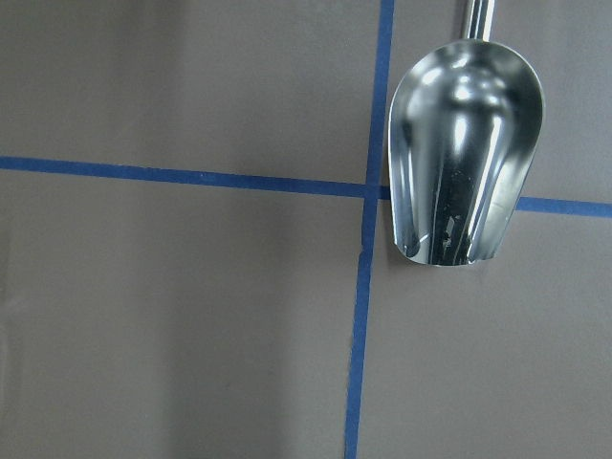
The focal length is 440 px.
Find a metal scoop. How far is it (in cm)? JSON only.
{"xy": [466, 115], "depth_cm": 29.2}
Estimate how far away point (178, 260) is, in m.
0.330
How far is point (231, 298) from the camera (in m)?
0.328
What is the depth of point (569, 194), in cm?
31.9
